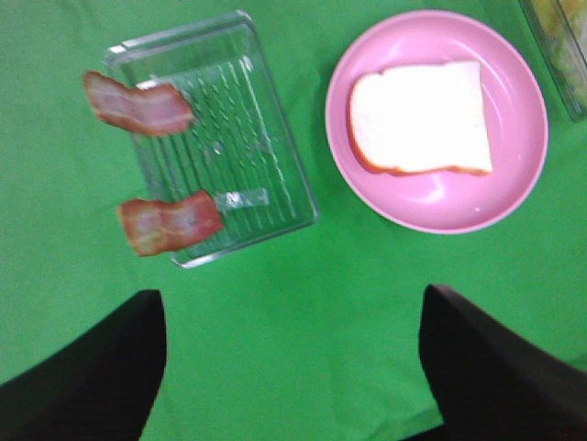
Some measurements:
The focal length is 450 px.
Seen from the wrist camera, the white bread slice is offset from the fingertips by 13 cm to the right.
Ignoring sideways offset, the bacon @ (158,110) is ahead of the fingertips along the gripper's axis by 34 cm.
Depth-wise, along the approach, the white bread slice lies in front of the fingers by 33 cm.
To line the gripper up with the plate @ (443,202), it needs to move 15 cm to the right.
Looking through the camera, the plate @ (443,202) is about 45 cm away.
